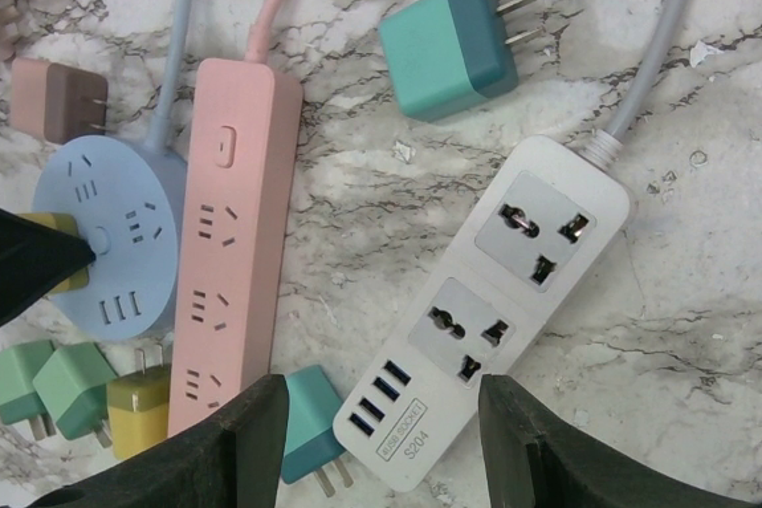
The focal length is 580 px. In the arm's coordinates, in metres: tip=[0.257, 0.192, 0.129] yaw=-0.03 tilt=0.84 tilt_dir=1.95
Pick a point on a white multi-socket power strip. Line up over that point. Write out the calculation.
White multi-socket power strip: at (481, 305)
Where the gripper would land: (480, 335)
Error right in the picture: about 0.001 m
Error up in the picture: about 0.012 m
Picture right, in the arm's axes = (cos(yaw), sin(yaw)) = (cos(-0.03), sin(-0.03)) = (1.000, -0.030)
Picture up, in the arm's axes = (-sin(yaw), cos(yaw)) = (0.030, 1.000)
Move = error right * picture right + error up * picture up = 0.001 * (1.000, -0.030) + 0.012 * (0.030, 1.000) = (0.001, 0.012) m
Target = tip + move = (0.257, 0.192) + (0.001, 0.012) = (0.258, 0.204) m
Length of the move = sqrt(0.001^2 + 0.012^2) = 0.012 m
Lined up before moving (within 0.02 m)? 0.012 < 0.02, so yes
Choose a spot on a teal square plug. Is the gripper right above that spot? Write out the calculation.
Teal square plug: at (448, 47)
Where the gripper would land: (480, 335)
Error right in the picture: about -0.013 m
Error up in the picture: about 0.111 m
Picture right, in the arm's axes = (cos(yaw), sin(yaw)) = (cos(-0.03), sin(-0.03)) = (1.000, -0.030)
Picture up, in the arm's axes = (-sin(yaw), cos(yaw)) = (0.030, 1.000)
Move = error right * picture right + error up * picture up = -0.013 * (1.000, -0.030) + 0.111 * (0.030, 1.000) = (-0.010, 0.111) m
Target = tip + move = (0.257, 0.192) + (-0.010, 0.111) = (0.247, 0.303) m
Length of the move = sqrt((-0.010)^2 + 0.111^2) = 0.111 m
Lined up (within 0.02 m)? 0.111 >= 0.02, so no
